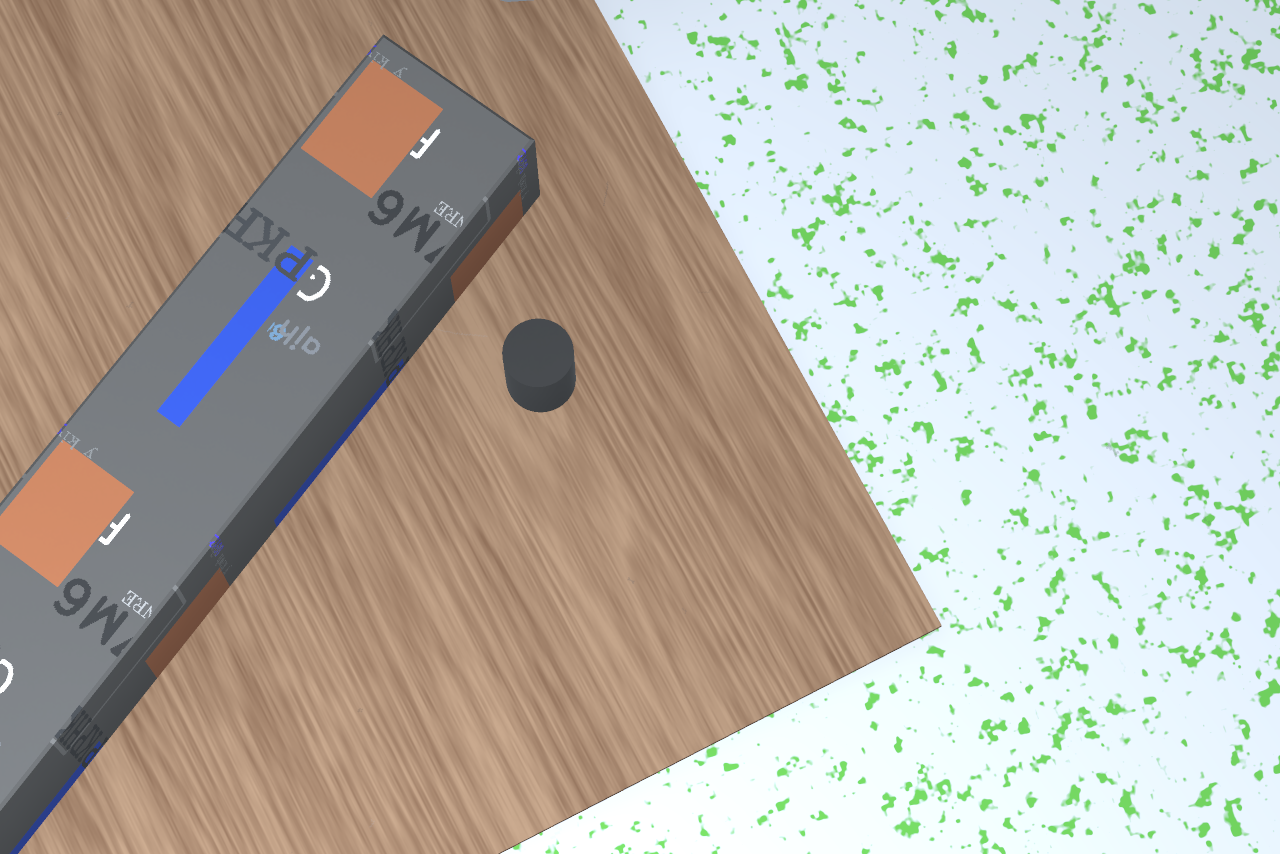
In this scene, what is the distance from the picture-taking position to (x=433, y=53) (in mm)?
828

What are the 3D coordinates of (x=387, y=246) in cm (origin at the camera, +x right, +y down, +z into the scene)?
(-5.8, -4.1, 77.3)

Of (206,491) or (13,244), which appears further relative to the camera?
(13,244)

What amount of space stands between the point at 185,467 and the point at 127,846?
0.09 m

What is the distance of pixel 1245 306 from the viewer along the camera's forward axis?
811mm

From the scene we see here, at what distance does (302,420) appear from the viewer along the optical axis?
0.76 m

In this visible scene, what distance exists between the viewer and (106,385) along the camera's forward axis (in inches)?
30.10

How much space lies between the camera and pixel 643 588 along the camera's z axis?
0.79m

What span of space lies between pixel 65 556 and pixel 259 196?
9.4 cm

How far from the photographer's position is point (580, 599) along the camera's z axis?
79.1 cm

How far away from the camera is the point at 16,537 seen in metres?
0.76

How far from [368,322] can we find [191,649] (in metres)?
0.09

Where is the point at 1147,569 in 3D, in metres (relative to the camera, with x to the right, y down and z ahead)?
(0.119, 0.033, 0.794)

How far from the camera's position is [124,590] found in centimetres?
75.2

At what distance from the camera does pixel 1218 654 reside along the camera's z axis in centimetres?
78.8

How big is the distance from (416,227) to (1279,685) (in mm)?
226

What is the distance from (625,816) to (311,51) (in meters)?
0.20

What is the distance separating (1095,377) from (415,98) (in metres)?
0.17

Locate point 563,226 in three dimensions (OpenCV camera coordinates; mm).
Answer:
(-18, -48, 816)
